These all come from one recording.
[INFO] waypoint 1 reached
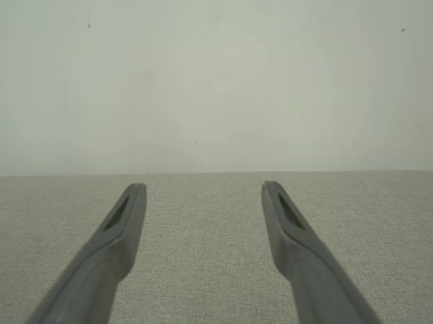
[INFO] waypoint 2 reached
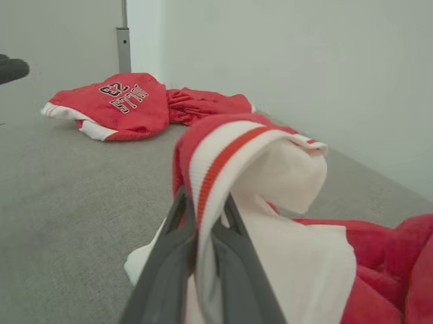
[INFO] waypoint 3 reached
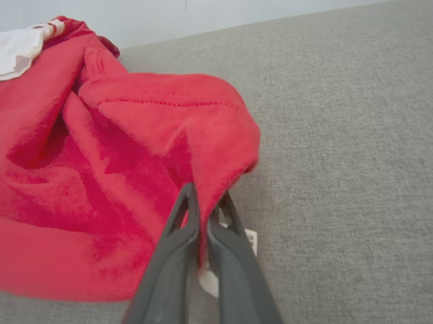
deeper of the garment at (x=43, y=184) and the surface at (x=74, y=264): the garment at (x=43, y=184)
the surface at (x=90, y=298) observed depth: 0.126 m
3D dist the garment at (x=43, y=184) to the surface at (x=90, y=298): 0.077 m
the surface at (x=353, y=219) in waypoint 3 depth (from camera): 0.131 m
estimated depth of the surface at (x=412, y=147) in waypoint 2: 0.502 m
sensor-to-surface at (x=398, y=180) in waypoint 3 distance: 0.139 m
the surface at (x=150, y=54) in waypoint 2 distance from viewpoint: 1.191 m
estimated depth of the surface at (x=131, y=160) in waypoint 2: 0.346 m
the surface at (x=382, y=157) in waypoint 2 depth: 0.546 m
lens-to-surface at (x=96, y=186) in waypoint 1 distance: 0.451 m
